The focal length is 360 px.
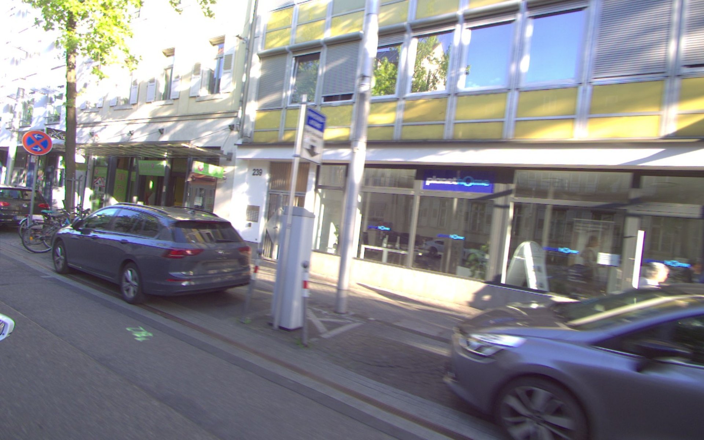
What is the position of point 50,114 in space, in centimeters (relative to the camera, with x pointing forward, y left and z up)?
(2070, 1732, 635)

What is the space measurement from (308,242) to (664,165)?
6.16m

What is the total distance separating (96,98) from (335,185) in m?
15.1

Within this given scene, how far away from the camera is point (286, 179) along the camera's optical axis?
12.2 m

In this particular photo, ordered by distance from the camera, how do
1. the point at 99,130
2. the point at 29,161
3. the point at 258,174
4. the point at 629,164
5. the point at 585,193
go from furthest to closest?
the point at 29,161 > the point at 99,130 > the point at 258,174 > the point at 585,193 > the point at 629,164

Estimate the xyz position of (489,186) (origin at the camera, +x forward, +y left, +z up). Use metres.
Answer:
(8.00, -3.00, 0.93)

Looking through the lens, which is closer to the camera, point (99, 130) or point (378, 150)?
point (378, 150)

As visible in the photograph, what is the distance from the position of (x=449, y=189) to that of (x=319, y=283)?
3807mm

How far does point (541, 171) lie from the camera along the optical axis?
25.1 ft

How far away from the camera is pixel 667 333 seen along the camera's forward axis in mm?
2618

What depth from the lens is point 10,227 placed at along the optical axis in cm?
1263

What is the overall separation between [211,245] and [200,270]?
1.28 ft

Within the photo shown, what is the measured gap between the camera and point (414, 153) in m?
8.50

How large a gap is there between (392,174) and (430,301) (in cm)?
421

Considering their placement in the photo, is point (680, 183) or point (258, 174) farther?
point (258, 174)

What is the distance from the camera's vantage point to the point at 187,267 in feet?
17.3

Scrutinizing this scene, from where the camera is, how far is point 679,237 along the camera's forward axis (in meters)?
10.0

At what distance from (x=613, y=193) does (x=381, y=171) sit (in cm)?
619

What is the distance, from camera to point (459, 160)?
26.1 feet

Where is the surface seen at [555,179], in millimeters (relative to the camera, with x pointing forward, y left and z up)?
(8570, -4786, 1152)

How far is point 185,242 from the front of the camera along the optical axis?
518 centimetres

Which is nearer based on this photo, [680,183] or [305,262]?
[305,262]

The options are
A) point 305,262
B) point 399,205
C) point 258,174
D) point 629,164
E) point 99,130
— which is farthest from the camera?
point 99,130
